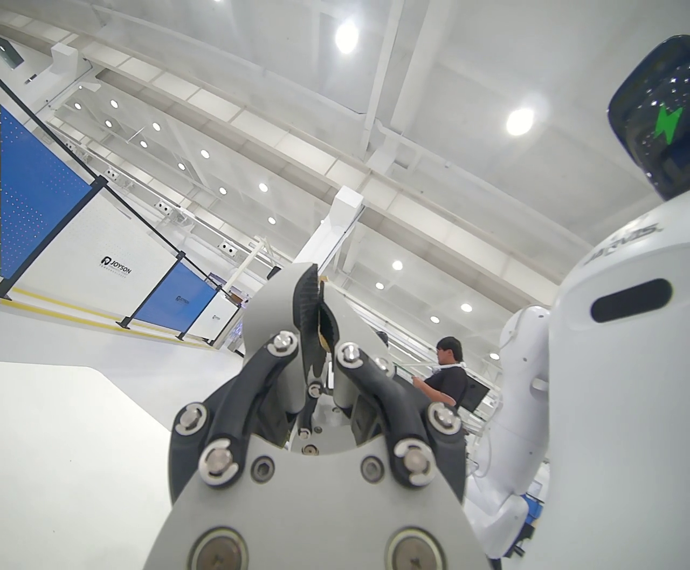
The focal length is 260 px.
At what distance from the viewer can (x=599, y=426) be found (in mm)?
182

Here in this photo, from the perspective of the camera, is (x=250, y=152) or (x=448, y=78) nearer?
(x=448, y=78)

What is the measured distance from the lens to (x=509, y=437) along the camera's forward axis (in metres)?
0.38

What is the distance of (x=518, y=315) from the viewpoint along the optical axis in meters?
0.44

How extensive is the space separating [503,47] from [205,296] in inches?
190.50

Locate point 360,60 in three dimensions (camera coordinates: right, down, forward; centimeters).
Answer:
(38.1, -255.0, 276.5)

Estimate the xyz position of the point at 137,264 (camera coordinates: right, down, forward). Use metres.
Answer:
(-2.105, -0.260, 2.796)

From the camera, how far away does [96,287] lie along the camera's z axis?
247.8 centimetres

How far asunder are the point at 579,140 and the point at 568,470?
10.839 feet

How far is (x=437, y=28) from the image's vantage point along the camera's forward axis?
6.898ft

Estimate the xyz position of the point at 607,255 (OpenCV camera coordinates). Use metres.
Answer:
(0.257, -0.030, 0.218)

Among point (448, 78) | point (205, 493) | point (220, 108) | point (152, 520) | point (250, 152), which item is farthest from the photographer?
point (250, 152)

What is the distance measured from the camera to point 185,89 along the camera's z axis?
14.735 ft

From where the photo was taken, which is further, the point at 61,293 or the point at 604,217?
the point at 604,217

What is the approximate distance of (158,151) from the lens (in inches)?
250.79

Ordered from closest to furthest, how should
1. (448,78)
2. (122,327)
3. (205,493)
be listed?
(205,493), (448,78), (122,327)

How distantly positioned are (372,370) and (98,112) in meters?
9.28

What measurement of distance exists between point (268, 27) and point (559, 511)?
14.719 feet

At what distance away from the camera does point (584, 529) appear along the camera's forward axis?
0.493ft

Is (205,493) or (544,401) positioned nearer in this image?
(205,493)

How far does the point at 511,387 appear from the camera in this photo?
403 millimetres

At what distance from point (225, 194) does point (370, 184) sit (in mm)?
4247

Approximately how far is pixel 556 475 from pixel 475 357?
7.57m
